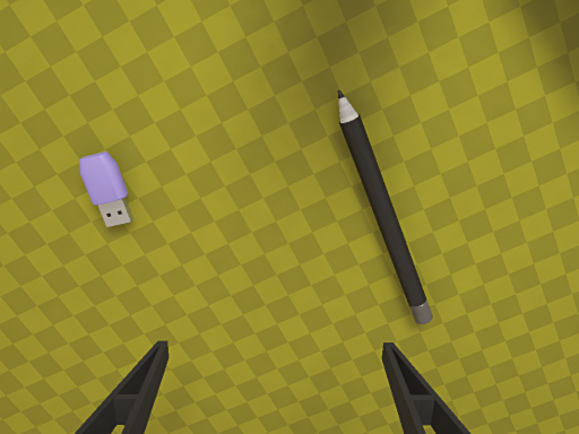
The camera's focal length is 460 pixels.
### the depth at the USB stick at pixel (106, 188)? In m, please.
0.203

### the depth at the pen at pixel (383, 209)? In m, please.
0.208

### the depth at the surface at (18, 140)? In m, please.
0.204

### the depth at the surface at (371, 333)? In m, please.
0.244

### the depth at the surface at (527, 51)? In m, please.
0.192

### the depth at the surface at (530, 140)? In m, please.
0.206

